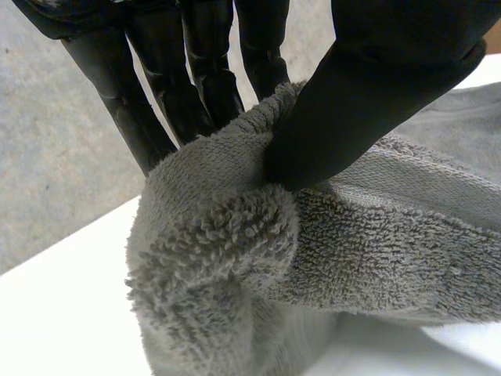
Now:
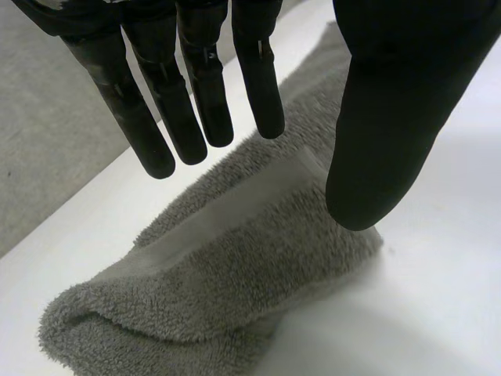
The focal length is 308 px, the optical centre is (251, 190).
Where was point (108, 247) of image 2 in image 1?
[119, 295]
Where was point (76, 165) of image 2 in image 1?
[109, 189]
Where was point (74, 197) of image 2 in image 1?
[100, 220]
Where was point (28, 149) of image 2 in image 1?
[70, 167]
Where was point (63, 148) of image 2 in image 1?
[102, 171]
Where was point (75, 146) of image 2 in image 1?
[113, 172]
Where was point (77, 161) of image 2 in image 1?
[112, 186]
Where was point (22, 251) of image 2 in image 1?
[38, 265]
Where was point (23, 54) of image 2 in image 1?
[90, 81]
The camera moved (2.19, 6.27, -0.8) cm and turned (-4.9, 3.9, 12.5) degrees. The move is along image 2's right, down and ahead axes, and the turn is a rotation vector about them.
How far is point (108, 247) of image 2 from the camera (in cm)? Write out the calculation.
Match in image 1: (119, 295)
Lens distortion: small
With the camera's turn undone = (119, 295) rotated by (4.9, -3.9, -12.5) degrees = (121, 297)
Shift in y = 297 - 247 = 50 px
Pixels from centre = 297 - 190 = 107 px
Depth = (focal length · move down - pixels from centre · move ahead) / shift = (308 · 6.27 - 107 · (-0.8)) / 50 = (1931.16 - (-85.6)) / 50 = 2016.76 / 50 = 40.3 cm
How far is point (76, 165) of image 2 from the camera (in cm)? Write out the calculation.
Match in image 1: (109, 189)
Lens distortion: small
With the camera's turn undone = (109, 189) rotated by (4.9, -3.9, -12.5) degrees = (83, 197)
Shift in y = 197 - 165 = 32 px
Pixels from centre = 197 - 190 = 7 px
Depth = (focal length · move down - pixels from centre · move ahead) / shift = (308 · 6.27 - 7 · (-0.8)) / 32 = (1931.16 - (-5.6)) / 32 = 1936.76 / 32 = 60.5 cm
